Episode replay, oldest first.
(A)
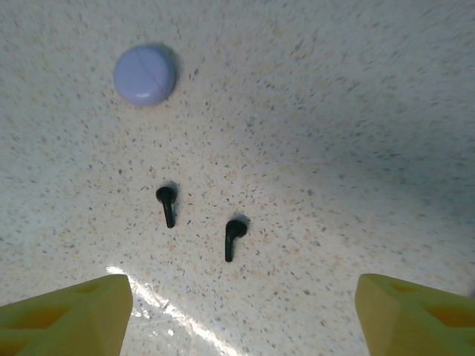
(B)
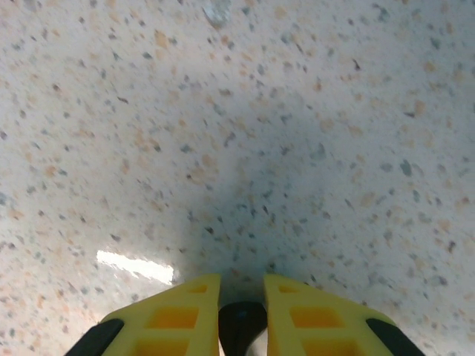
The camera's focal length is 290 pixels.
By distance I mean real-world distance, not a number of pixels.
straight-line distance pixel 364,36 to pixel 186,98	5.5 cm
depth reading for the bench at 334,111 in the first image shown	22.6 cm
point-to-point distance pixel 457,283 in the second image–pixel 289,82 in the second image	8.3 cm
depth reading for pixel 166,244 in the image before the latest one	23.1 cm
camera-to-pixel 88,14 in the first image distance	26.2 cm
